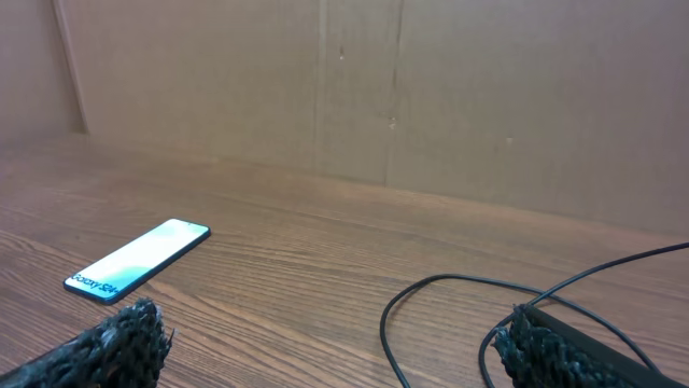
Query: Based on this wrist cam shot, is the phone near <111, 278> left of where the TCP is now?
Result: yes
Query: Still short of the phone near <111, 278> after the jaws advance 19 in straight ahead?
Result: no
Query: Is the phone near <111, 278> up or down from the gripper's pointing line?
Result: down
